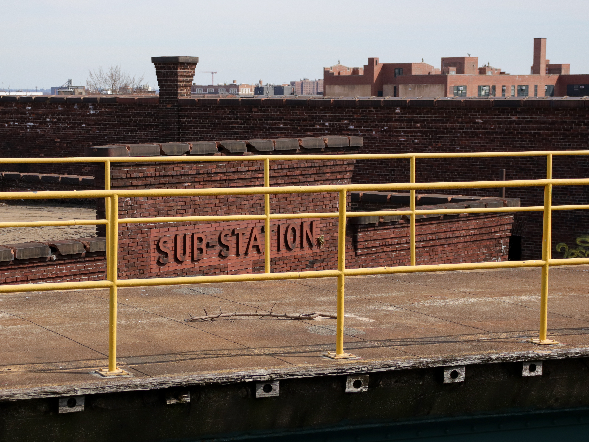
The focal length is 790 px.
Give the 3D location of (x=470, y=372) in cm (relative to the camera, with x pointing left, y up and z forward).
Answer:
(-124, -107, 552)

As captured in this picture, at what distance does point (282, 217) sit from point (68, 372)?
2.58 metres

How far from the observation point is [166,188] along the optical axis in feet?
35.0

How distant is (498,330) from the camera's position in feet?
20.6

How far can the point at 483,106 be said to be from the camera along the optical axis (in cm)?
1621

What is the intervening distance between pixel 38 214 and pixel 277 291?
33.3 ft

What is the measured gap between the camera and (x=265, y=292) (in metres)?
7.62

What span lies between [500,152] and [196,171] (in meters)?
4.62

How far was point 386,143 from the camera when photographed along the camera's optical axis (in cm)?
1739

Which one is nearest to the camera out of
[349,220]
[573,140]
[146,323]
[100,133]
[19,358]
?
[19,358]

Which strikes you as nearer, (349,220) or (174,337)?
(174,337)

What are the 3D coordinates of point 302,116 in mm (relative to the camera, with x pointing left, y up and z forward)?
(-194, 2444, 18328)

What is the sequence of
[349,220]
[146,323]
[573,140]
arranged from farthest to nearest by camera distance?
[573,140], [349,220], [146,323]

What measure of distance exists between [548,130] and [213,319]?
11132mm

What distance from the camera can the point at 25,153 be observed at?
2266 cm

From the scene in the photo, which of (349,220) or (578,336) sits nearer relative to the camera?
(578,336)

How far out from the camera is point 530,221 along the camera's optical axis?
15.7 m

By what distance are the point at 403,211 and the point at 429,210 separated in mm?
867

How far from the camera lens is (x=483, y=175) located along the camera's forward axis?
16412mm

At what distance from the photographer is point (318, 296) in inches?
294

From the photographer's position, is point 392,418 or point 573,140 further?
point 573,140

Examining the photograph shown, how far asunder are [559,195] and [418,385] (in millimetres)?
10980

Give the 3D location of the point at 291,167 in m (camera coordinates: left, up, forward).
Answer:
(0.05, 0.80, 11.85)
